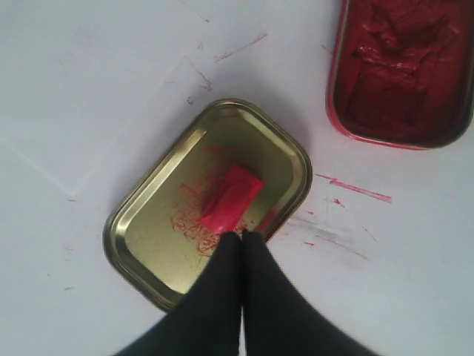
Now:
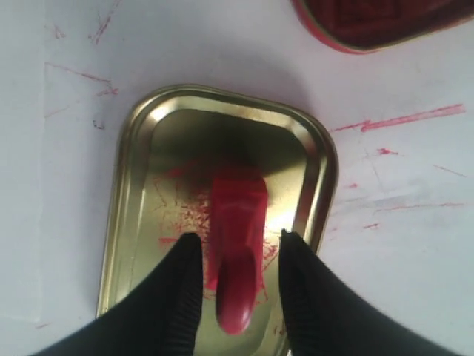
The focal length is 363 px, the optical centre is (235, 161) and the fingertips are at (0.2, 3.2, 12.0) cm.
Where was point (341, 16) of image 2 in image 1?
[347, 114]
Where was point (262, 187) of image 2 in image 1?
[259, 181]
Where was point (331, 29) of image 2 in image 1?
[340, 117]
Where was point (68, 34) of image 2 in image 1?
[205, 50]
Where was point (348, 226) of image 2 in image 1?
[295, 236]
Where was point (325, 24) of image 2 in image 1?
[338, 113]
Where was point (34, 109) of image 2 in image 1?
[161, 74]
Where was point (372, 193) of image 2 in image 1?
[319, 223]
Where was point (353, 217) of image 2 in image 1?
[301, 232]
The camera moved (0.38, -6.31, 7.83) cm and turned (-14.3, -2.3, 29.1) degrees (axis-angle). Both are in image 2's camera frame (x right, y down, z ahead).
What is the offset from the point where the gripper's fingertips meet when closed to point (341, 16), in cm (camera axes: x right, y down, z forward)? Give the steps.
Same point in image 1: (347, 114)
Lens distortion: small
Corrected for the turn = (347, 114) rotated by (14.3, 2.3, -29.1) degrees = (308, -40)
Parallax in y = -40 - 16 = -56 px
Pixels from centre = -40 - 161 = -201 px
Depth = (focal length * move down - pixels from centre * move ahead) / parallax = (363 * (-6.31) - (-201) * 7.83) / (-56) = (-2290.53 - (-1573.83)) / (-56) = -716.7 / (-56) = 12.8 cm
Right of the camera = (x - centre x) * depth / focal length = (341 - 235) * 12.8 / 363 = 3.7 cm
Down from the camera = (y - centre y) * depth / focal length = (16 - 161) * 12.8 / 363 = -5.1 cm
Offset = (right, down, depth) - fingertips = (3.7, -5.1, 12.8) - (0.2, 3.2, 12.0) = (3.5, -8.3, 0.8) cm
Between the fingers? no
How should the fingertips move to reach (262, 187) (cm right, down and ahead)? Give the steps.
Same point in image 1: (259, 181)
Lens distortion: small
Corrected for the turn = (259, 181) rotated by (14.3, 2.3, -29.1) degrees = (258, 75)
Parallax in y = 75 - 187 = -112 px
Pixels from centre = 75 - 161 = -86 px
Depth = (focal length * move down - pixels from centre * move ahead) / parallax = (363 * (-6.31) - (-86) * 7.83) / (-112) = (-2290.53 - (-673.38)) / (-112) = -1617.15 / (-112) = 14.4 cm
Right of the camera = (x - centre x) * depth / focal length = (262 - 235) * 14.4 / 363 = 1.1 cm
Down from the camera = (y - centre y) * depth / focal length = (187 - 161) * 14.4 / 363 = 1.0 cm
Offset = (right, down, depth) - fingertips = (1.1, 1.0, 14.4) - (0.2, 3.2, 12.0) = (0.9, -2.2, 2.4) cm
Between the fingers? no
